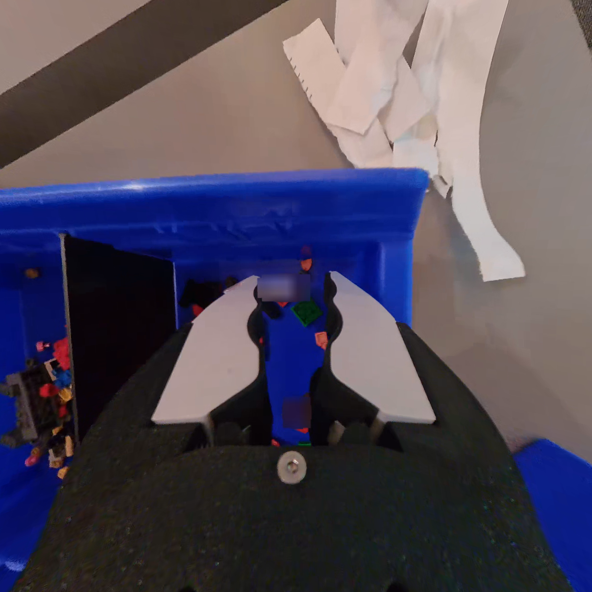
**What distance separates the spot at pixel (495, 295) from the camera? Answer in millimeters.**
About 167 mm

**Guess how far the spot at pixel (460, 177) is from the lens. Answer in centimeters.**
About 15.9 cm

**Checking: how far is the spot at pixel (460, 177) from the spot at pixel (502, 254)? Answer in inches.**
About 2.2 in

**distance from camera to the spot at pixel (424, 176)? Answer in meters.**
About 0.072 m

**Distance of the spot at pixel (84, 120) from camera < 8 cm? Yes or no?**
No

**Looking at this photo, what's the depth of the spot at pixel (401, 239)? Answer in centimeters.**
About 11.4 cm

